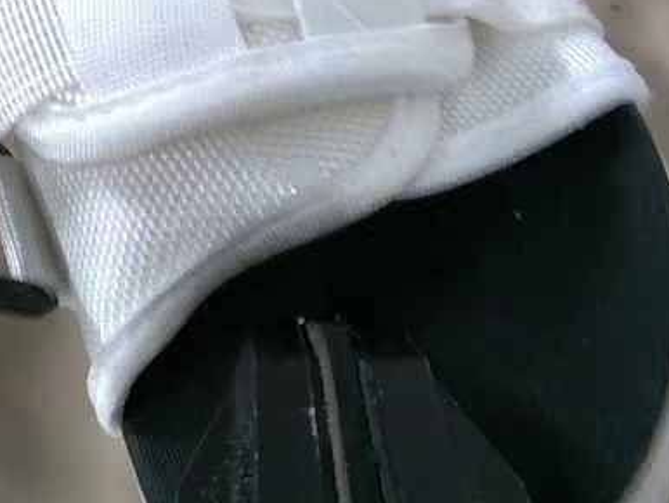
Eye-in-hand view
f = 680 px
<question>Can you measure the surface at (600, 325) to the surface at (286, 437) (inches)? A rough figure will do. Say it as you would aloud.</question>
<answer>Two inches.</answer>
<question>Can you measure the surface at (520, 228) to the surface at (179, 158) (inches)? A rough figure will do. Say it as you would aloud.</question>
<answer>Two inches.</answer>
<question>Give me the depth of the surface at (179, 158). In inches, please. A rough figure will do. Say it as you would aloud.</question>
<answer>Three inches.</answer>
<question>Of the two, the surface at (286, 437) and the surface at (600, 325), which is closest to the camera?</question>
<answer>The surface at (286, 437).</answer>
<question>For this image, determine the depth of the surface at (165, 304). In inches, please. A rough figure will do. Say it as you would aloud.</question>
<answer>Three inches.</answer>
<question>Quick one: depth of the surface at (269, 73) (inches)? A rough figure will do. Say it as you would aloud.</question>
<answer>Three inches.</answer>
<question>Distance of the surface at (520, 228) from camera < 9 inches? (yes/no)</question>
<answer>Yes.</answer>
